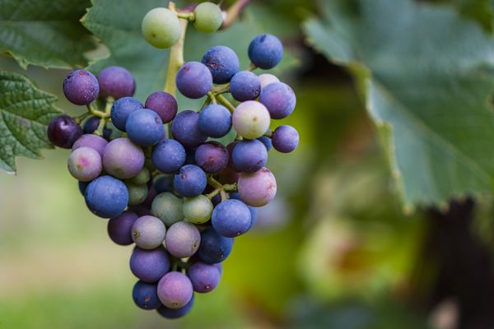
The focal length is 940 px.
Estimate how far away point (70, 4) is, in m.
0.36
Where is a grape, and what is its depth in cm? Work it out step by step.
Position in the image: (106, 196)
Opposite edges: (86, 191), (128, 202)
Span in the image = sqrt((128 - 86)**2 + (202 - 191)**2) = 43 px
Physical span ~ 1.4 cm
Depth = focal length * physical span / span in the image = 940 * 1.4 / 43 = 30.6 cm
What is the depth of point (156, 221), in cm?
31.1
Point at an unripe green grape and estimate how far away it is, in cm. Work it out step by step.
Position in the image: (160, 28)
Opposite edges: (151, 10), (171, 45)
Span in the image = sqrt((171 - 151)**2 + (45 - 10)**2) = 40 px
Physical span ~ 1.4 cm
Depth = focal length * physical span / span in the image = 940 * 1.4 / 40 = 32.9 cm
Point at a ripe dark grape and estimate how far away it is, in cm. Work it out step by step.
Position in the image: (81, 87)
Opposite edges: (65, 79), (97, 96)
Span in the image = sqrt((97 - 65)**2 + (96 - 79)**2) = 36 px
Physical span ~ 1.2 cm
Depth = focal length * physical span / span in the image = 940 * 1.2 / 36 = 31.3 cm
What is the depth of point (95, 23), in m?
0.36
